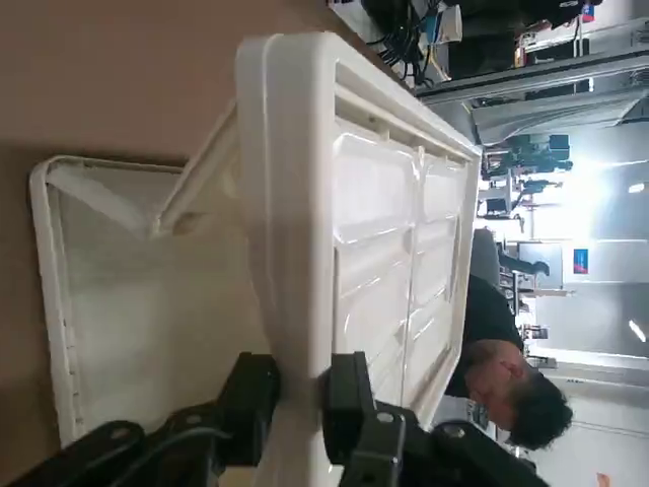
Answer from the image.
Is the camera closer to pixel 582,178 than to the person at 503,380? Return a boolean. false
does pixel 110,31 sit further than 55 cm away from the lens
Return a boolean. false
